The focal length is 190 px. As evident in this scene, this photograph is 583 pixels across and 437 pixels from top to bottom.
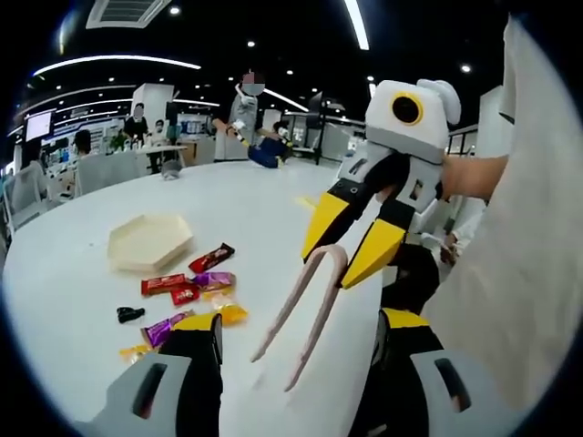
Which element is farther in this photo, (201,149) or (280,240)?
(201,149)

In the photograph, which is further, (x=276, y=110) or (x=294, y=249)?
(x=276, y=110)

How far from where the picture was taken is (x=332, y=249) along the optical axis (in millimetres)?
111

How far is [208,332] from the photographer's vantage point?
78 mm

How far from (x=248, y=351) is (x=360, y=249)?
0.631ft

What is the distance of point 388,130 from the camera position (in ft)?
0.456

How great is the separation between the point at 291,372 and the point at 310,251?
17.0 centimetres

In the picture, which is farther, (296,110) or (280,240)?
(296,110)

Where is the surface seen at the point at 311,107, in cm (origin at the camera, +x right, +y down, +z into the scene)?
(17.5, -136.7, 197.2)

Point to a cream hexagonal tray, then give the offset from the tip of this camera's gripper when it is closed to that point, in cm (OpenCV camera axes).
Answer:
[148,242], offset (-32.3, -1.0, 20.8)

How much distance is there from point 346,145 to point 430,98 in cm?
581.2

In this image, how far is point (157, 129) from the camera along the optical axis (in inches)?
117.61

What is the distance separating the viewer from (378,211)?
2.641 feet

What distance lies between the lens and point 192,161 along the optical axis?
3944mm

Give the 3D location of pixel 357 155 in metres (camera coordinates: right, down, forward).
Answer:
(0.054, -0.062, 0.160)

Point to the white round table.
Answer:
[73, 273]

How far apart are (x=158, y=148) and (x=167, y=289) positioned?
3243mm

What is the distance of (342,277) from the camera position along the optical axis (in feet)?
0.351

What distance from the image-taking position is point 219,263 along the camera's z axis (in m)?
0.340
